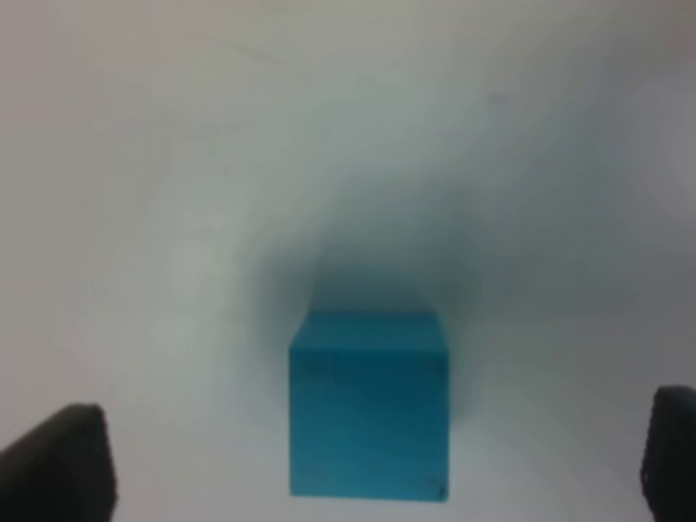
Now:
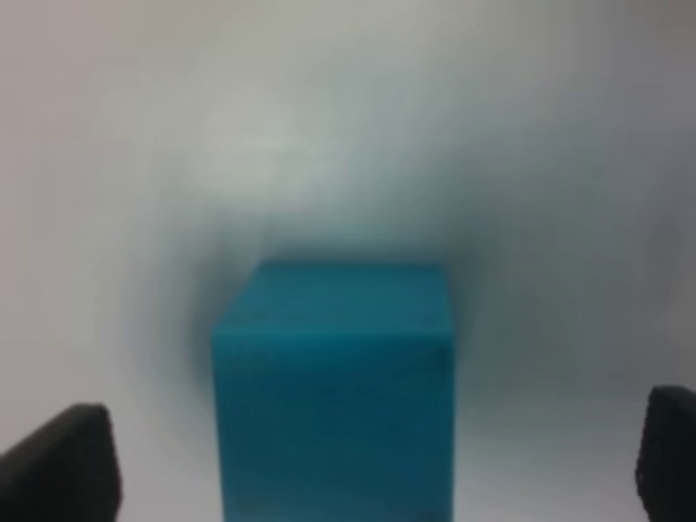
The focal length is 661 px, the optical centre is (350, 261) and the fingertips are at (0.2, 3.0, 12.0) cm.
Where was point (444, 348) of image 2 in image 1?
[441, 360]
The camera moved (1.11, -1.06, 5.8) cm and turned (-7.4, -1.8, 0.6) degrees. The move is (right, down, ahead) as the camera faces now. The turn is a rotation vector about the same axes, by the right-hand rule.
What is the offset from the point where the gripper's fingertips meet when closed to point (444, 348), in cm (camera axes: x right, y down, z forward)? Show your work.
Same point in image 1: (441, 360)
Lens distortion: small
Corrected for the turn = (441, 360) rotated by (7.4, 1.8, -0.6) degrees = (462, 273)
Disparity in y = 273 - 348 = -75 px
Pixels from centre = 273 - 261 = 12 px
Depth = (focal length * move down - pixels from centre * move ahead) / disparity = (661 * (-1.06) - 12 * 5.8) / (-75) = (-700.66 - 69.6) / (-75) = -770.26 / (-75) = 10.3 cm
Right of the camera = (x - centre x) * depth / focal length = (444 - 350) * 10.3 / 661 = 1.5 cm
Down from the camera = (y - centre y) * depth / focal length = (348 - 261) * 10.3 / 661 = 1.4 cm
From the fingertips = (right, down, depth) - fingertips = (1.5, 1.4, 10.3) - (0.2, 3.0, 12.0) = (1.3, -1.6, -1.7) cm
Would closing now pinch that exact spot? no
